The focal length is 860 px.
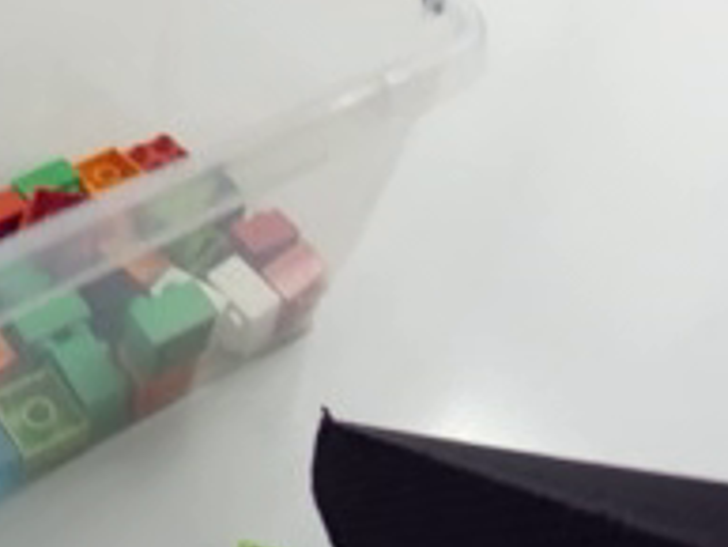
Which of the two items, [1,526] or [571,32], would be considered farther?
[571,32]

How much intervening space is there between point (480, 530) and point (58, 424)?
10.23 inches

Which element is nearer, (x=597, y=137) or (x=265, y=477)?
(x=265, y=477)

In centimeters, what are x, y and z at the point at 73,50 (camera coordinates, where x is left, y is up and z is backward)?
(13.4, 10.6, -37.8)

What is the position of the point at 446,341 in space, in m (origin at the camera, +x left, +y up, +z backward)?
(-0.044, -0.034, -0.438)

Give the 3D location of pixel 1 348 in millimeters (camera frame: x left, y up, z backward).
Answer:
(105, -23, -234)

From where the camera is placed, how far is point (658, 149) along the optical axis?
1.947ft

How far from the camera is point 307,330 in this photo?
419 millimetres

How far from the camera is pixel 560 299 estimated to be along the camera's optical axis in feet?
1.563

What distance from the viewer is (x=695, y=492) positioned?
0.233 feet

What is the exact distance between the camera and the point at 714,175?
0.593 metres

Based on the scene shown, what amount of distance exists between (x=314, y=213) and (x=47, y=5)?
0.156m

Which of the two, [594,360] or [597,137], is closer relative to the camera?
[594,360]

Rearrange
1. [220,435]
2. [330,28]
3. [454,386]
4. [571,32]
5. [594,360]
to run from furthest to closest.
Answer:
[571,32] → [594,360] → [454,386] → [220,435] → [330,28]

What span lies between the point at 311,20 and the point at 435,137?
0.648ft

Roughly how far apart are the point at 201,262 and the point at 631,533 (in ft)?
0.769

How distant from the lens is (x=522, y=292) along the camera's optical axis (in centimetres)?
47.3

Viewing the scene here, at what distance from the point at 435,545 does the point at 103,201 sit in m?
0.151

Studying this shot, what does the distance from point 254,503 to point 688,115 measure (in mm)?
465

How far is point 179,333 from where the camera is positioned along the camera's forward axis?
315mm

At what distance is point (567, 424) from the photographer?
0.424 m

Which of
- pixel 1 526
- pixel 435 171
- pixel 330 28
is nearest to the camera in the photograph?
pixel 1 526

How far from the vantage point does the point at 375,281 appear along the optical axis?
1.484ft
